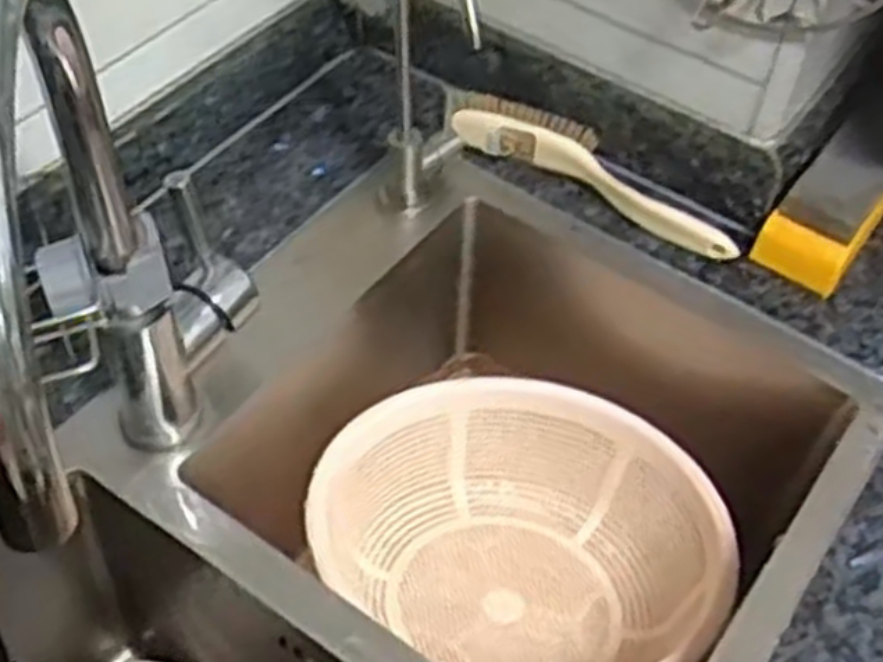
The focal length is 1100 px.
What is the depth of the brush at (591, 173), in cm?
80.7
